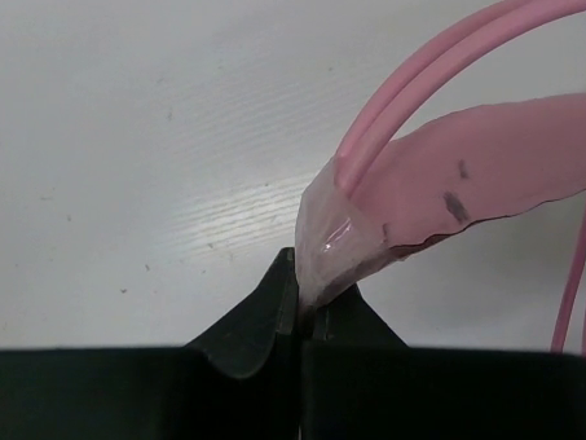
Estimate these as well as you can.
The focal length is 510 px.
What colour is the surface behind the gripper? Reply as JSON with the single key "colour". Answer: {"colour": "light grey"}
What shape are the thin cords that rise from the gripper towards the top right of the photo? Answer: They are long, thin and curved like an arc.
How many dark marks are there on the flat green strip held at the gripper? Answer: The flat strip is pink, not green, and it has a few dark marks on it.
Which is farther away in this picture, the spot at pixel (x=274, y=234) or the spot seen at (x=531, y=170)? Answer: For the spot at pixel (x=274, y=234) versus the spot seen at (x=531, y=170), the deeper object is the spot at pixel (x=274, y=234).
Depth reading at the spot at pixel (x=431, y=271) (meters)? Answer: The spot at pixel (x=431, y=271) lies at roughly 0.332 meters from the camera.
